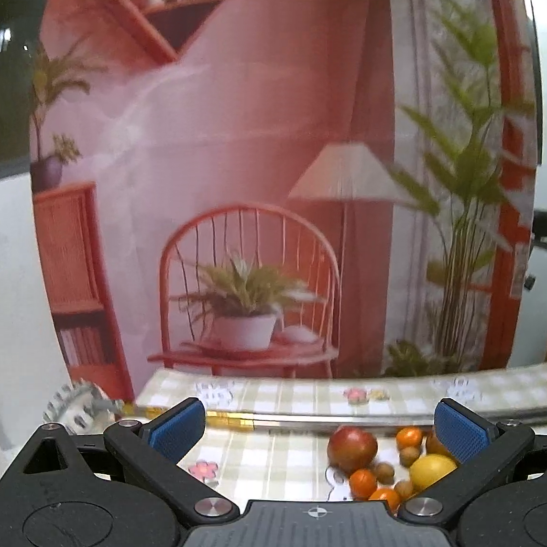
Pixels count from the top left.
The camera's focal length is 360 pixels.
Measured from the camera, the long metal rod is 52.0 cm away.
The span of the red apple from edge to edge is 6.5 cm.
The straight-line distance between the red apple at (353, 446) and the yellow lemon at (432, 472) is 10.7 cm.
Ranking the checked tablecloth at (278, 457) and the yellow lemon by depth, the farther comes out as the checked tablecloth.
